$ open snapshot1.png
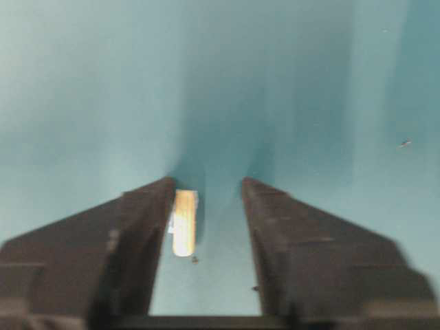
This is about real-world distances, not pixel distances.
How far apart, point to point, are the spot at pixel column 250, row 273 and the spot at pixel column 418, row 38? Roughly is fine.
Approx. 4 inches

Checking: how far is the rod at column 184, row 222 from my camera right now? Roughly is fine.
Approx. 6 inches

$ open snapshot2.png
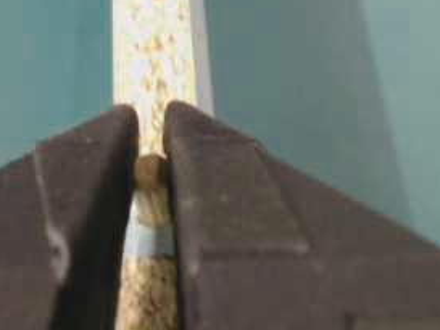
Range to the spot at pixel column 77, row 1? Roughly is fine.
Approx. 11 inches

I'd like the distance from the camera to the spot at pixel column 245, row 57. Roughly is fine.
Approx. 10 inches

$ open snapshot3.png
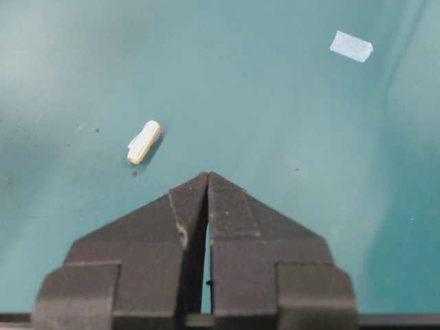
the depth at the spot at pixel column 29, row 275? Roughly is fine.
Approx. 8 inches

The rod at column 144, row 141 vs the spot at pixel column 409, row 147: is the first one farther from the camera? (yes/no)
No

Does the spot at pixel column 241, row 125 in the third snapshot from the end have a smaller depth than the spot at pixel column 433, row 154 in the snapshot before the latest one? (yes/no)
Yes

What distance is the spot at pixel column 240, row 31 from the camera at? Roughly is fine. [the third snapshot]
Approx. 11 inches

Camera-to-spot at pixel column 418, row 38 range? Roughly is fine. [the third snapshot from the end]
Approx. 6 inches

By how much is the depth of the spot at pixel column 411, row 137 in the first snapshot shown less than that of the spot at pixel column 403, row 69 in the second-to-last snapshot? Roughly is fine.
4 inches

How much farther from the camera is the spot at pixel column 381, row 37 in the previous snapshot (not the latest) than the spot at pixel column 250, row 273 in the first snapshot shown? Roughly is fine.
4 inches

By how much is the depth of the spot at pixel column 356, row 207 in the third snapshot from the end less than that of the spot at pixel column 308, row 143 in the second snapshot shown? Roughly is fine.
3 inches

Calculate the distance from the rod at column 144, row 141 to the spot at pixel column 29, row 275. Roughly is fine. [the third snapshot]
Approx. 3 inches

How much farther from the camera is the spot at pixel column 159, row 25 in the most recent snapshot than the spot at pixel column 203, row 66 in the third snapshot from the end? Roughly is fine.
4 inches

